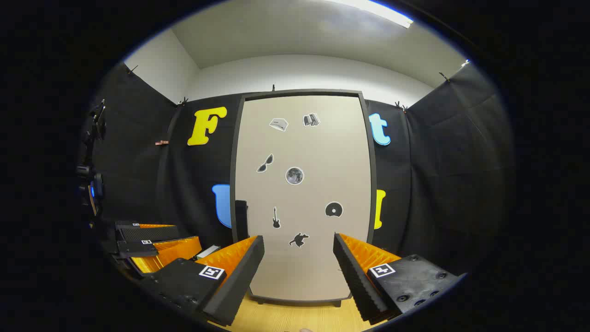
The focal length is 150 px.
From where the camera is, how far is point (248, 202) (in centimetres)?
36.5

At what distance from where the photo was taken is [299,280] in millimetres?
316

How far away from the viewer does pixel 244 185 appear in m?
0.373

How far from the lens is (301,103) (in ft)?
1.272

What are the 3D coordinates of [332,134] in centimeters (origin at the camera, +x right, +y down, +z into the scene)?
(9.5, -10.4, 36.4)

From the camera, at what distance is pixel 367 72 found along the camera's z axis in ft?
3.422

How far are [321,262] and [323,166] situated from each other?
29.5 cm

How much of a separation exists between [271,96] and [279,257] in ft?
1.763

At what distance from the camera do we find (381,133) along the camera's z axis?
853mm

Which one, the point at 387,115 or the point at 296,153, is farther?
the point at 387,115

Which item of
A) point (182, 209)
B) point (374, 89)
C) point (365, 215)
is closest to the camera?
point (365, 215)

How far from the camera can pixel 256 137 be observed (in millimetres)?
387

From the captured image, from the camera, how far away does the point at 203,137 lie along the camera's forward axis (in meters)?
0.818

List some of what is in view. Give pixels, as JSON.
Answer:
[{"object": "table", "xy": [295, 318]}]

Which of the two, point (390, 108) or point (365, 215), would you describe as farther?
point (390, 108)

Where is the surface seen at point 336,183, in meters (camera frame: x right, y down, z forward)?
(0.097, 0.039, 0.345)

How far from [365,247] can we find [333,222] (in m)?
0.241

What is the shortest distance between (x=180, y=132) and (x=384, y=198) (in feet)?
4.889
